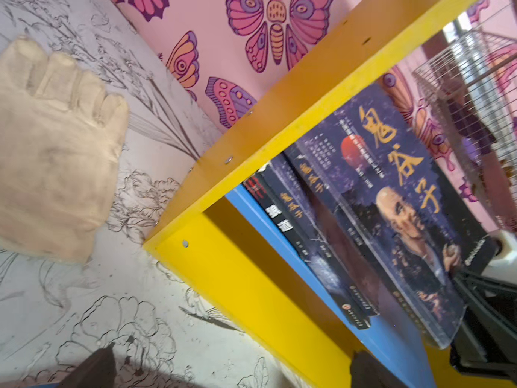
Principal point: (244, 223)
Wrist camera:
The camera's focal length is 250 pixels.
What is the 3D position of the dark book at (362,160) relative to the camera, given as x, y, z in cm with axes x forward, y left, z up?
(23.4, -12.1, 5.2)

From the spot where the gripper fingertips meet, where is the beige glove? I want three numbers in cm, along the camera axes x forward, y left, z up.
(12.5, 19.1, 8.3)

